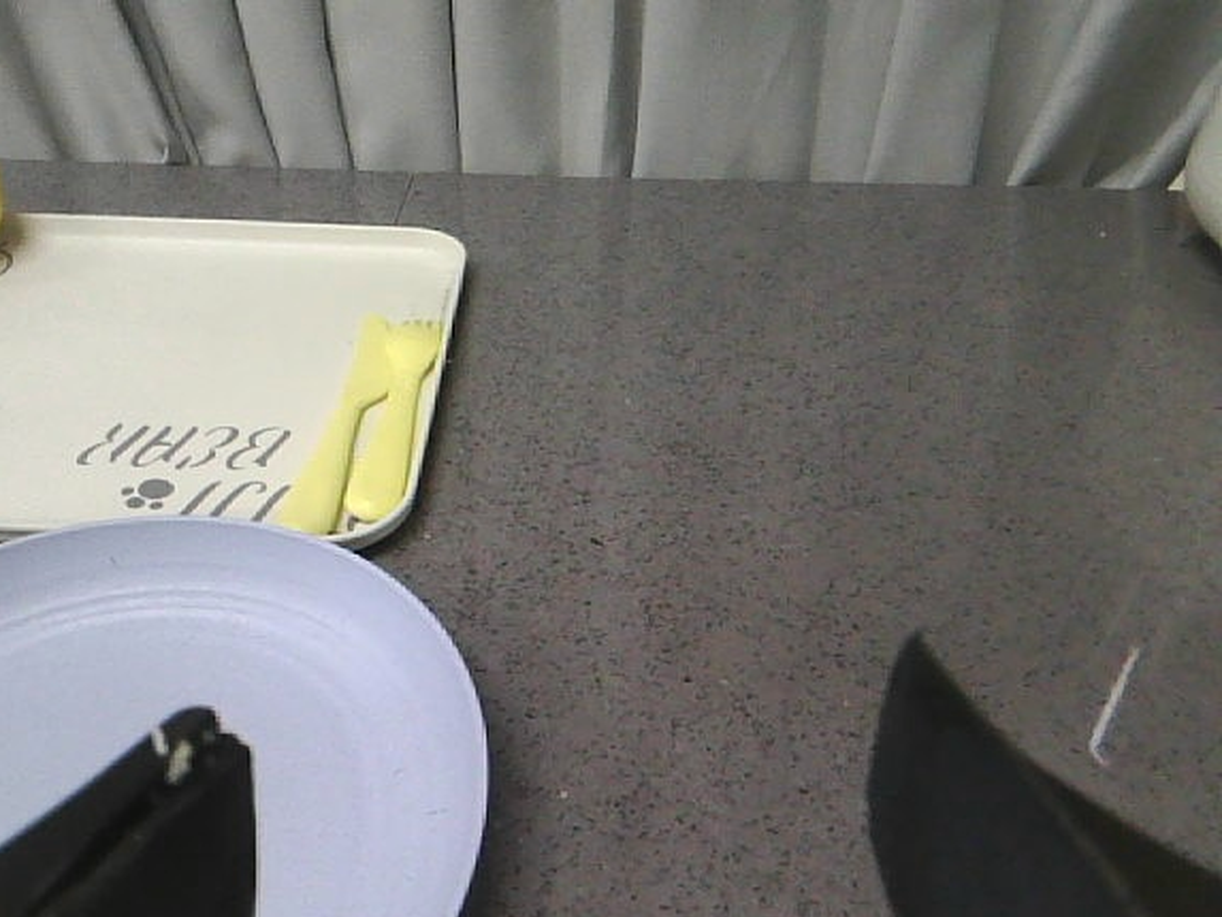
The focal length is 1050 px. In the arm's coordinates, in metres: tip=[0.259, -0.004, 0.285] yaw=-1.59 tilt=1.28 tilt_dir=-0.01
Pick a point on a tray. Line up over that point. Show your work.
Tray: pixel (109, 367)
Where the gripper would land: below the image
Error right in the image ≈ -0.207 m
Error up in the image ≈ 0.354 m
Image right, in the arm's axes = (cos(yaw), sin(yaw)) = (cos(-1.59), sin(-1.59)) = (-0.019, -1.000)
Image up, in the arm's axes = (-sin(yaw), cos(yaw)) = (1.000, -0.019)
Move = error right × image right + error up × image up = -0.207 × (-0.019, -1.000) + 0.354 × (1.000, -0.019) = (0.358, 0.200) m
Goal = tip + move = (0.259, -0.004) + (0.358, 0.200) = (0.617, 0.196) m
Length of the move = √(0.358² + 0.200²) = 0.410 m
Lined up before the move (within 0.02 m)? 0.410 ≥ 0.02, so no
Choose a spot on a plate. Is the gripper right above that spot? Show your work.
Plate: pixel (15, 666)
Where the gripper would land: below the image
Error right in the image ≈ -0.178 m
Error up in the image ≈ 0.169 m
Image right, in the arm's axes = (cos(yaw), sin(yaw)) = (cos(-1.59), sin(-1.59)) = (-0.019, -1.000)
Image up, in the arm's axes = (-sin(yaw), cos(yaw)) = (1.000, -0.019)
Move = error right × image right + error up × image up = -0.178 × (-0.019, -1.000) + 0.169 × (1.000, -0.019) = (0.172, 0.175) m
Goal = tip + move = (0.259, -0.004) + (0.172, 0.175) = (0.431, 0.171) m
Length of the move = √(0.172² + 0.175²) = 0.245 m
Lined up (within 0.02 m)? 0.245 ≥ 0.02, so no
